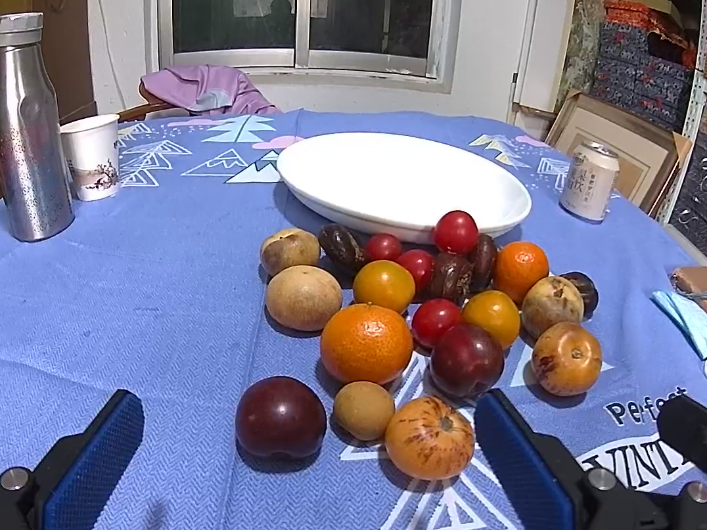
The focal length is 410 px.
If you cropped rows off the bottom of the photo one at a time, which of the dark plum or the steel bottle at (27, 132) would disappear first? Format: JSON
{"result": "the dark plum"}
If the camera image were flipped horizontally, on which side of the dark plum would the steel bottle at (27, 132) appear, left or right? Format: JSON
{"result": "right"}
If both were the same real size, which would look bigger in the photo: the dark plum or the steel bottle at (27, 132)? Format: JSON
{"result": "the dark plum"}
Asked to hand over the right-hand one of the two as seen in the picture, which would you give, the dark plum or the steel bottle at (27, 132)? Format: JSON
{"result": "the dark plum"}
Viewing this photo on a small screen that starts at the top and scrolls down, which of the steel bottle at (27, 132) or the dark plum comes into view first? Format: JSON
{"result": "the steel bottle"}
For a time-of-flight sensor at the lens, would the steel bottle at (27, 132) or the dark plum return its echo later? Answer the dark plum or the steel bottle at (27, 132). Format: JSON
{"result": "the steel bottle"}
